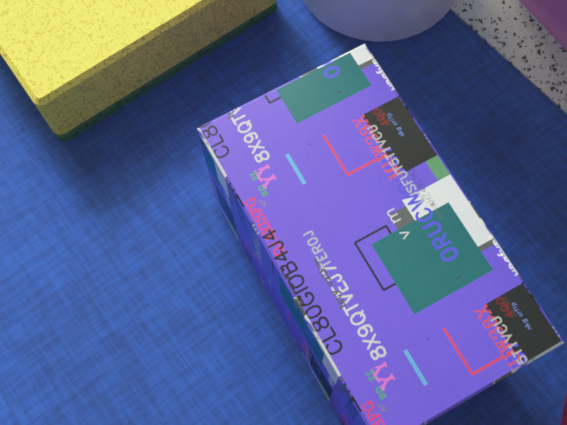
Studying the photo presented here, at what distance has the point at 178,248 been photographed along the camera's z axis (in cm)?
33.0

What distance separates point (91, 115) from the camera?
1.112 feet

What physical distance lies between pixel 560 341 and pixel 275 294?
101 mm

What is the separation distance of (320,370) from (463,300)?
60 mm

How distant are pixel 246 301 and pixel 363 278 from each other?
8.3cm

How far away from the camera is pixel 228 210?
1.008 feet

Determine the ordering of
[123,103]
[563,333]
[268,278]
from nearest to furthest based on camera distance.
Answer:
[268,278] → [563,333] → [123,103]

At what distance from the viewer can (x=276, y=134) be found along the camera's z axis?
0.267 meters

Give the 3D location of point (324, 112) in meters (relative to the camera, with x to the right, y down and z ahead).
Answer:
(0.013, -0.032, 0.269)

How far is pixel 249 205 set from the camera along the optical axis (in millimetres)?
259

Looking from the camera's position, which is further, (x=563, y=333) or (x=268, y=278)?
(x=563, y=333)

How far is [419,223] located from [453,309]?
0.029m

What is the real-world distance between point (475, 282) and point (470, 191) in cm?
9.3

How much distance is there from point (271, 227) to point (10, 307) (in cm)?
12.7

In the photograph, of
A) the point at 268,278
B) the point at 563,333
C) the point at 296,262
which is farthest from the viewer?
the point at 563,333

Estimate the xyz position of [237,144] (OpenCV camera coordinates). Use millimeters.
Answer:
(-15, -22, 266)

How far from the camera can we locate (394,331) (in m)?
0.246

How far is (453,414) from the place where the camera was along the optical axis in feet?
1.013

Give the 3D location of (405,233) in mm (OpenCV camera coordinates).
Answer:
(38, 6, 256)

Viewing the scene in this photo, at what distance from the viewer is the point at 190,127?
13.66 inches

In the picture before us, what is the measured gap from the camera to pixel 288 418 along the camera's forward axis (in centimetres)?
30.9

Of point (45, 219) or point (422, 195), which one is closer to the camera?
point (422, 195)

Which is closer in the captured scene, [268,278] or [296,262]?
[296,262]
